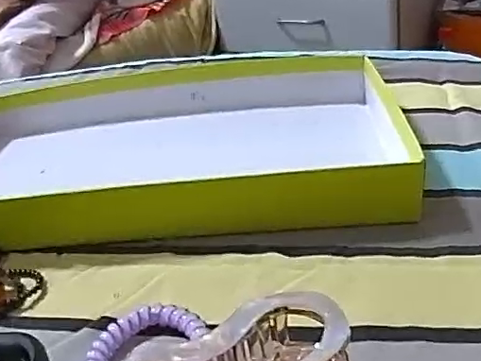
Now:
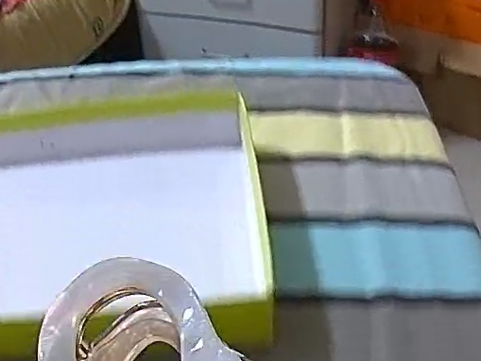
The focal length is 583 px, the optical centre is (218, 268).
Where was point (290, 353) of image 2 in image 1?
[435, 224]
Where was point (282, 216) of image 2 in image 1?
hidden
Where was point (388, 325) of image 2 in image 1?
out of view
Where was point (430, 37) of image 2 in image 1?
out of view
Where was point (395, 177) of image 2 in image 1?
out of view
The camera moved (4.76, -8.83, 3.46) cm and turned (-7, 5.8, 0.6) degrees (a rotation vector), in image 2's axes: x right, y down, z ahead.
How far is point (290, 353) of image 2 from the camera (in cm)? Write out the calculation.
Same point in image 1: (435, 224)
Lens distortion: too large to triangulate
Depth ≈ 23.3 cm
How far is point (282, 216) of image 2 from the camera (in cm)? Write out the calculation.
Same point in image 1: hidden, so can't triangulate
Depth ≈ 29.1 cm
